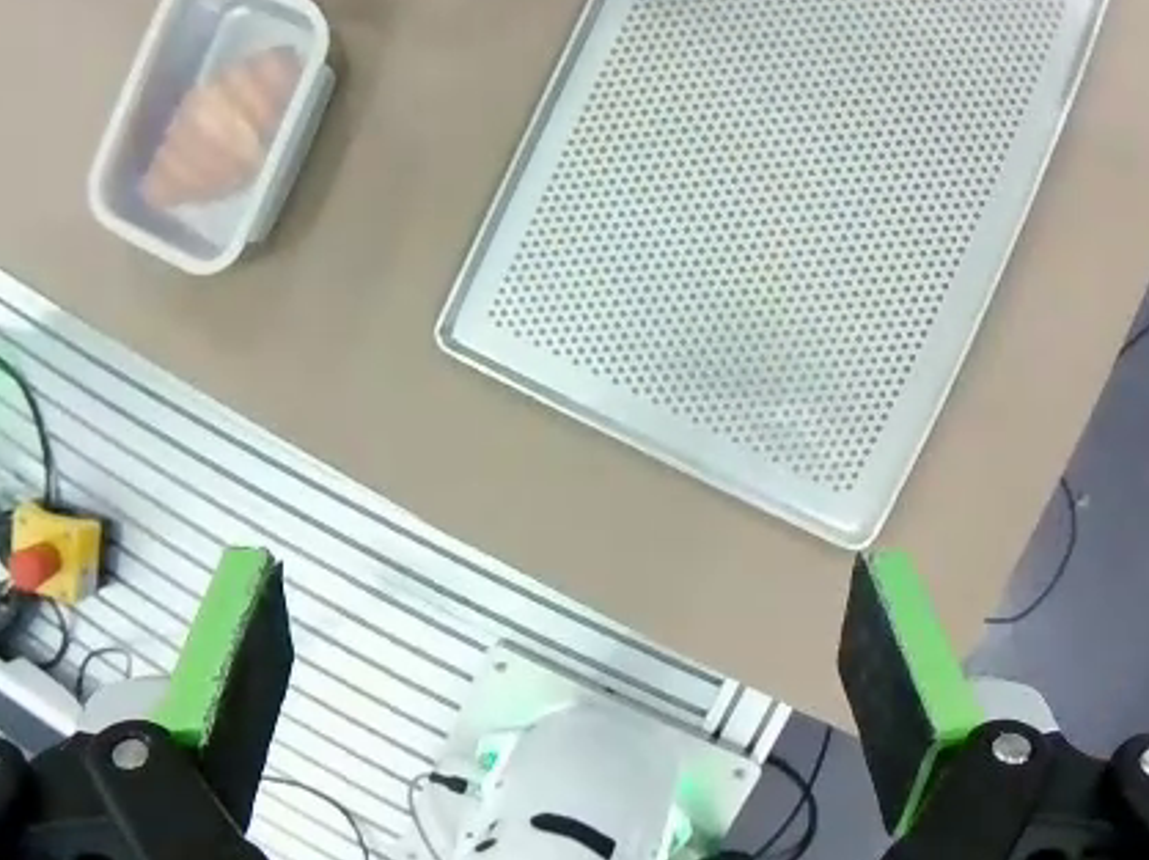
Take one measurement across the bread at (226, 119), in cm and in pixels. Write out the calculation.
True size ≈ 11.8 cm
Edge pixels: (185, 203), (261, 51)
Size in pixels = √((261 - 185)² + (203 - 51)²) = 170 px
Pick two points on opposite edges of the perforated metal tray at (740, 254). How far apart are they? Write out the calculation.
True size ≈ 30.8 cm
Edge pixels: (561, 63), (1001, 270)
Size in pixels = √((1001 - 561)² + (270 - 63)²) = 486 px
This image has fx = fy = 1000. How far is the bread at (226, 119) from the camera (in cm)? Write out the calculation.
Distance from the camera = focal length · true size / size in pixels = 1000 · 11.8 / 170 = 69.4 cm
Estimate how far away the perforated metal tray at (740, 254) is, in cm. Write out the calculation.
Distance from the camera = focal length · true size / size in pixels = 1000 · 30.8 / 486 = 63.4 cm
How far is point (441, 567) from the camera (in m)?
0.783
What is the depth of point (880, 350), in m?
0.594
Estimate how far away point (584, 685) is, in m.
0.759
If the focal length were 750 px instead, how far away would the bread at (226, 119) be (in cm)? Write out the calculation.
Distance from the camera = focal length · true size / size in pixels = 750 · 11.8 / 170 = 52.1 cm
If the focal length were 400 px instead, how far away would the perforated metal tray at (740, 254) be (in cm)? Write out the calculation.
Distance from the camera = focal length · true size / size in pixels = 400 · 30.8 / 486 = 25.3 cm
